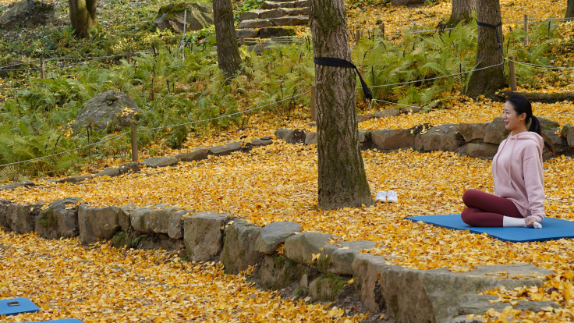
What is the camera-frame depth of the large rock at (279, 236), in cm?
619.5
